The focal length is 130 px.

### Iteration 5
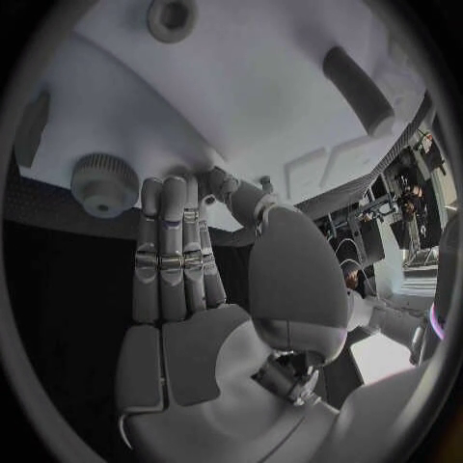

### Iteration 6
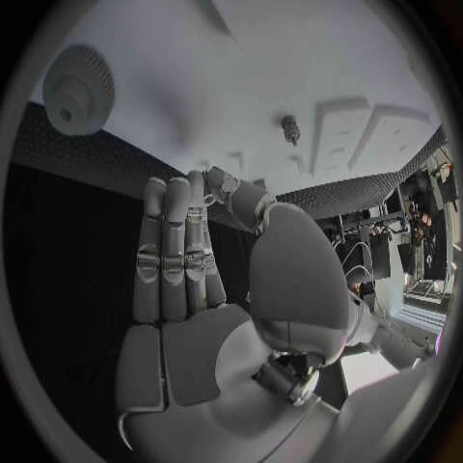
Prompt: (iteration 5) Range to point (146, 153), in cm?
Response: 7.9 centimetres

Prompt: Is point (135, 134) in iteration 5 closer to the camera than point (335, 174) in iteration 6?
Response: yes

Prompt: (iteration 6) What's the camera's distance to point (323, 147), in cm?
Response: 10.9 centimetres

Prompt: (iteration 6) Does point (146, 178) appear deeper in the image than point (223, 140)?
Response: yes

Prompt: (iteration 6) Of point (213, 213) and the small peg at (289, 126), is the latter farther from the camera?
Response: no

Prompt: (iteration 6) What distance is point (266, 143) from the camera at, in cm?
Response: 12.2 centimetres

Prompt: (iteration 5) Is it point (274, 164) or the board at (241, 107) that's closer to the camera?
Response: the board at (241, 107)

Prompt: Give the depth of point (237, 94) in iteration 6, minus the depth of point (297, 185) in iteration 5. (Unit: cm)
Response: -9.4 centimetres

